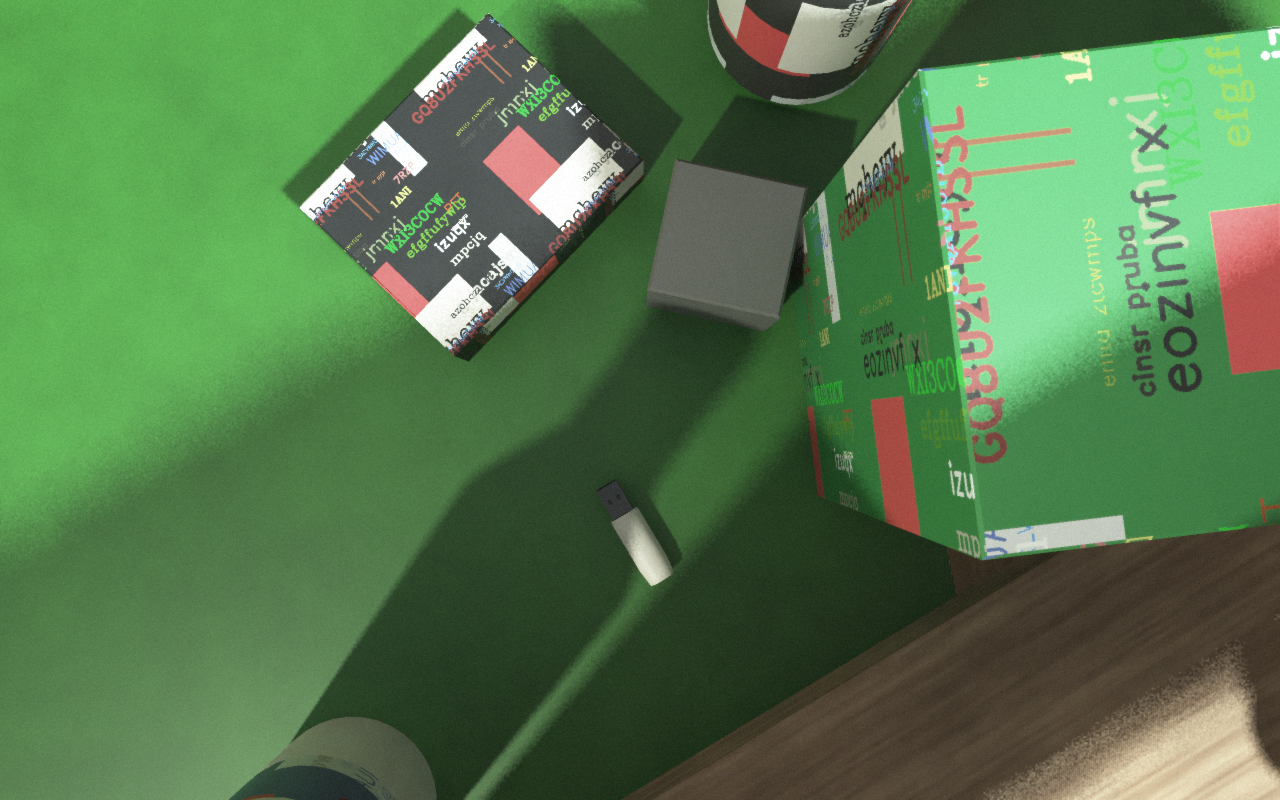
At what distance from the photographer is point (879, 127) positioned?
8.34 inches

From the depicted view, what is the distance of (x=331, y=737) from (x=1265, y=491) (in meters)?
0.277

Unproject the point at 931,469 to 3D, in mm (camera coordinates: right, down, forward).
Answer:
(61, 15, 204)

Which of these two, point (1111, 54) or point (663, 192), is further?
point (663, 192)

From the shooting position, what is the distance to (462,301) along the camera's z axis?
0.320 m

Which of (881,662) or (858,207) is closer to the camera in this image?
(858,207)

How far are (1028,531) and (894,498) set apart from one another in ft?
0.196

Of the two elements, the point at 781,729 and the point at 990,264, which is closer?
the point at 990,264

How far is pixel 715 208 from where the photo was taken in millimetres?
305

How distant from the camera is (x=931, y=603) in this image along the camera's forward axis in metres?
0.345

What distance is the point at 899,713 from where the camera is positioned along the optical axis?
0.326 metres

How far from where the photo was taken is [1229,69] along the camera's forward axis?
0.181m

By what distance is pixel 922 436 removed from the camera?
20.8 centimetres

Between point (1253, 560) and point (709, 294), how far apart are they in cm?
20.6

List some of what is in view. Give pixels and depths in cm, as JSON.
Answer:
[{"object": "box", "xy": [1054, 300], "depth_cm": 18.0}, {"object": "plug", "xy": [635, 534], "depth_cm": 33.6}]

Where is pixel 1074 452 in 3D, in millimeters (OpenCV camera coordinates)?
(80, 10, 179)

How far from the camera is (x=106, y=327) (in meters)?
0.348

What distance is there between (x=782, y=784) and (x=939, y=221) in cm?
21.8
